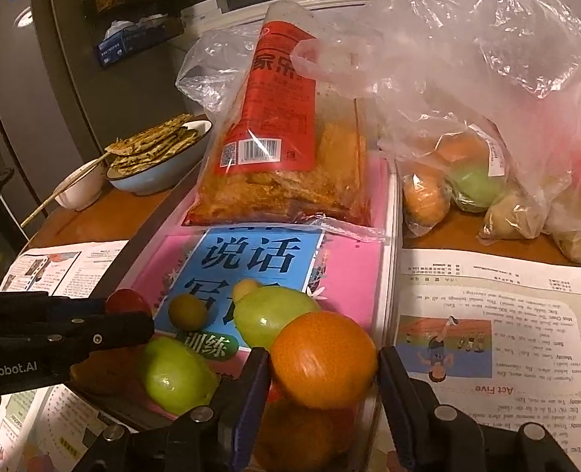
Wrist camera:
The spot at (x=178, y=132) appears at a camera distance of forty-five centimetres.
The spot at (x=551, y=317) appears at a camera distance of fifteen centimetres.
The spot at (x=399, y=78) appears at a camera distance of twenty centimetres.
